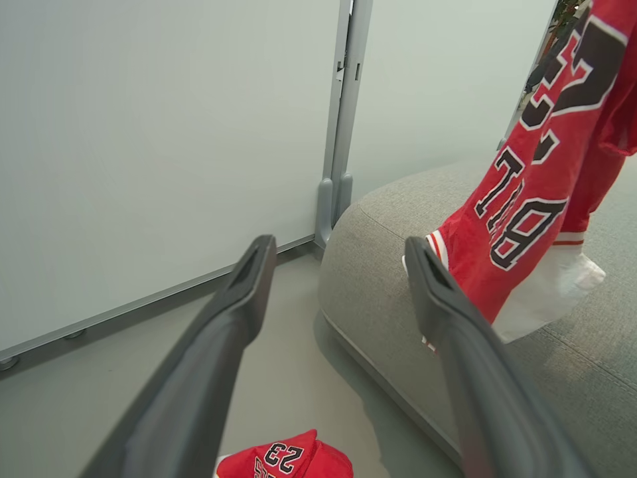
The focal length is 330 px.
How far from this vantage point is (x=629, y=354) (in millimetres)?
291

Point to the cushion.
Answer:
(636, 371)

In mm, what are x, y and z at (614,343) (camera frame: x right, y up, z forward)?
(294, -105, 300)

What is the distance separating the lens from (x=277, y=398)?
1.895 ft

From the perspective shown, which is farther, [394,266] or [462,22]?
[462,22]

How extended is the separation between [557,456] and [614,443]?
0.366 m

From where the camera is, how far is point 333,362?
648 mm

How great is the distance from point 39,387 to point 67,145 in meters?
0.418

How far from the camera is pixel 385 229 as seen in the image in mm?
465

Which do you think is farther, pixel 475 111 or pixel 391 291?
pixel 475 111

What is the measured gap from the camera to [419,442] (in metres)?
0.533

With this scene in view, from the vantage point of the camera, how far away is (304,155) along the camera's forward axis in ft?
2.369

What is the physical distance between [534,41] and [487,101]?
12.45 inches

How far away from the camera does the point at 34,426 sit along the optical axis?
0.500 meters

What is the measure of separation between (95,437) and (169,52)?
1.939 feet

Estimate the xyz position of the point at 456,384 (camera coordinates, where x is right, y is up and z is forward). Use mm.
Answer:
(30, -31, 68)

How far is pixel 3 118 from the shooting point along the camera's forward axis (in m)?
0.383

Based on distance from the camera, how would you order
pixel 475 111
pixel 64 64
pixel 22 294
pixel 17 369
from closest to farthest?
pixel 64 64
pixel 22 294
pixel 17 369
pixel 475 111
